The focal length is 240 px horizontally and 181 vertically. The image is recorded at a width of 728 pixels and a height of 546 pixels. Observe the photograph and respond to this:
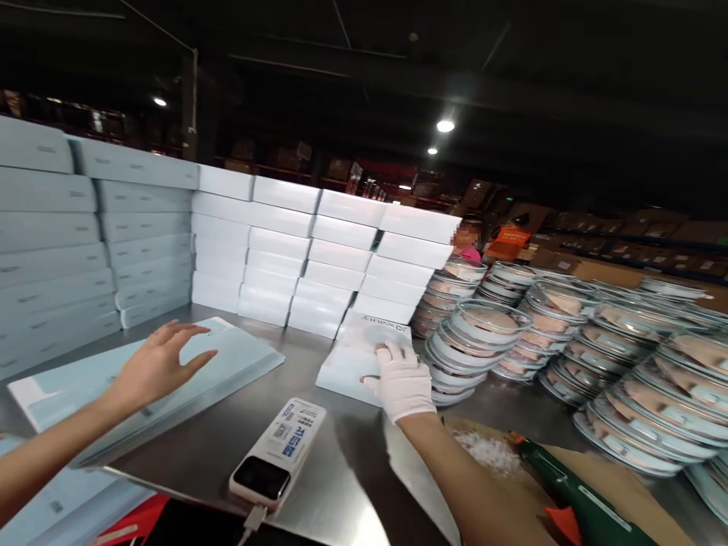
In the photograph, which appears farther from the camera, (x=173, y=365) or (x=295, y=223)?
(x=295, y=223)

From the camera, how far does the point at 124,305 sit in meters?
0.49

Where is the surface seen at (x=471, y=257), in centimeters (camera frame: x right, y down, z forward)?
(66.8, -13.3, 154.5)

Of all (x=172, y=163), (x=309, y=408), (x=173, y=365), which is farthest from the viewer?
(x=172, y=163)

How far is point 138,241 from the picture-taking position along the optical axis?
455 mm

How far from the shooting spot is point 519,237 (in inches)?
142.02

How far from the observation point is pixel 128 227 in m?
0.43

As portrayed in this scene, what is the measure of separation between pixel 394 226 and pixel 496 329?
1.012ft

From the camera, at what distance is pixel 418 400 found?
34.4 cm

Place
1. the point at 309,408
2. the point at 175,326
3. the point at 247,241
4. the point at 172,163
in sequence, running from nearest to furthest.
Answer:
the point at 175,326 < the point at 309,408 < the point at 172,163 < the point at 247,241

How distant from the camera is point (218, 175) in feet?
1.61

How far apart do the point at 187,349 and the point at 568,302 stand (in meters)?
0.80

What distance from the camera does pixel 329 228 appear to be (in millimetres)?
519

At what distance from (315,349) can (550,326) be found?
0.57 metres

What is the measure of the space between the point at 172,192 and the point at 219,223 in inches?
4.45

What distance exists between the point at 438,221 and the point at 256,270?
444mm

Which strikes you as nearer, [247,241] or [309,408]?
[309,408]

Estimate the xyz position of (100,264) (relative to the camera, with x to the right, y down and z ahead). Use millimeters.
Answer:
(-470, -20, 406)

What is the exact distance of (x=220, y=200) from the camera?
1.730ft

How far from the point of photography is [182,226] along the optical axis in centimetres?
55.0

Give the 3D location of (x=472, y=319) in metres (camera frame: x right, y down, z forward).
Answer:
(0.201, 0.116, 0.460)

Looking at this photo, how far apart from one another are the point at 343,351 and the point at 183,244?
1.636 feet

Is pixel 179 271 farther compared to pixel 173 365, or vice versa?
pixel 179 271
